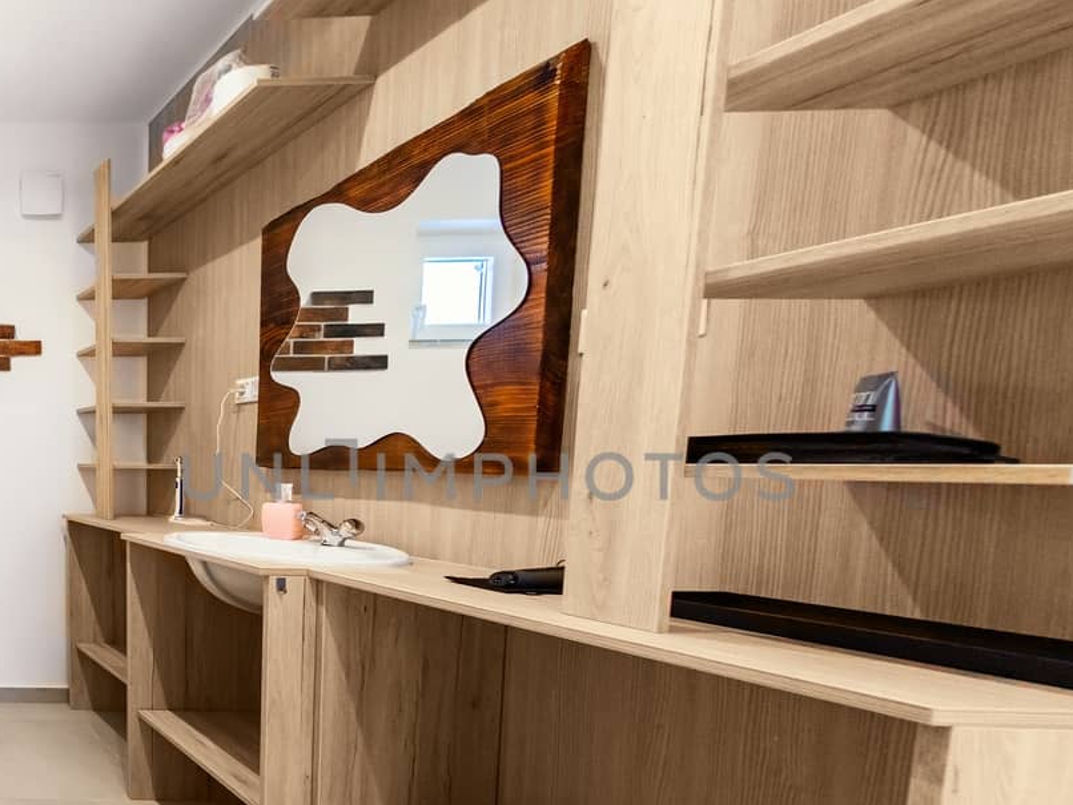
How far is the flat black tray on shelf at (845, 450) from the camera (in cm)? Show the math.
Endpoints: (685, 448), (1000, 448)
True span: about 36.0 cm
Span in pixels = 1000 - 685 = 315 px
Focal length: about 740 px
Distance from the camera = focal length * true span / span in pixels = 740 * 36.0 / 315 = 84.6 cm
